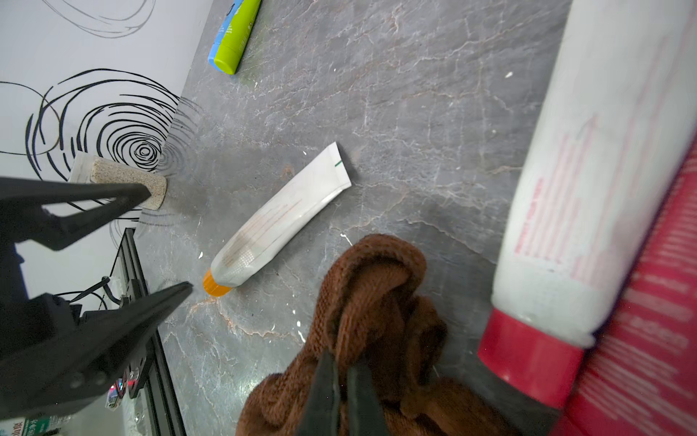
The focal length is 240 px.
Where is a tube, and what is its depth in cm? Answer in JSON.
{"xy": [318, 184], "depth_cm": 18.7}
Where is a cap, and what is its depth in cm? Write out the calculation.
Pixel: (526, 356)
Endpoints: (515, 387), (540, 331)
Size in the image = sqrt((540 - 515)^2 + (387 - 331)^2) = 61 px
Actual size: about 1.9 cm
Distance from the camera = focal length * actual size / size in the image = 240 * 1.9 / 61 = 7.5 cm
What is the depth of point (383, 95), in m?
0.173
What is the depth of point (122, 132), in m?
0.548
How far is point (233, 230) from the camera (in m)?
0.270
